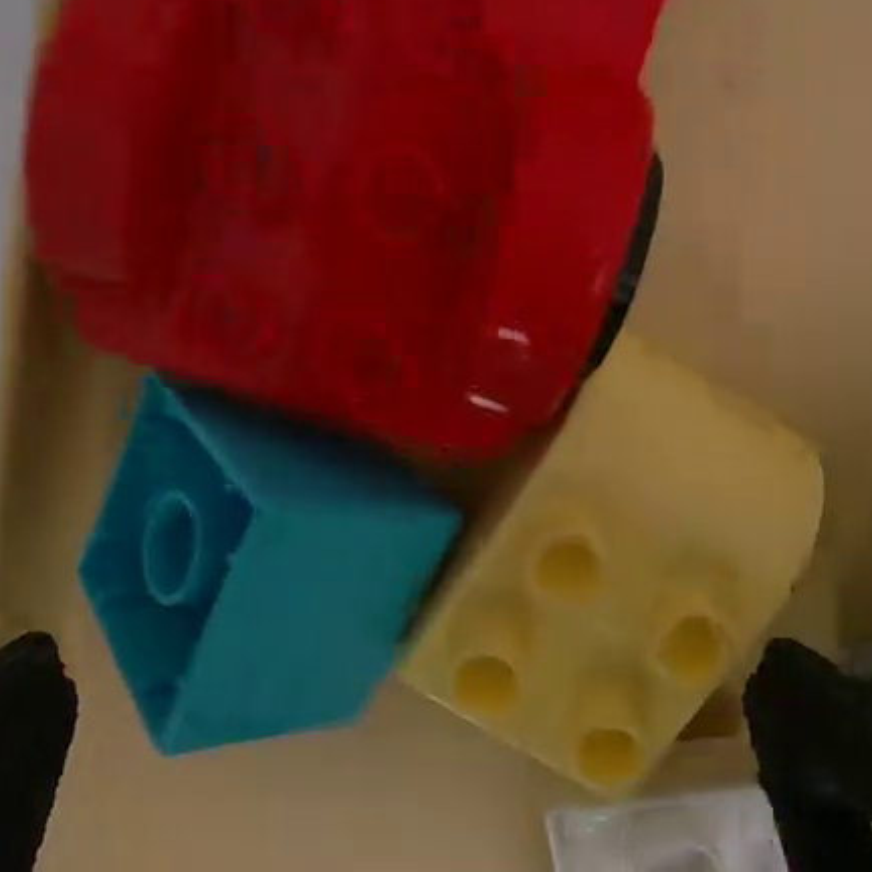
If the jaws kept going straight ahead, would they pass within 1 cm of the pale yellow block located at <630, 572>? No
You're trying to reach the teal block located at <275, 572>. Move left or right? Left
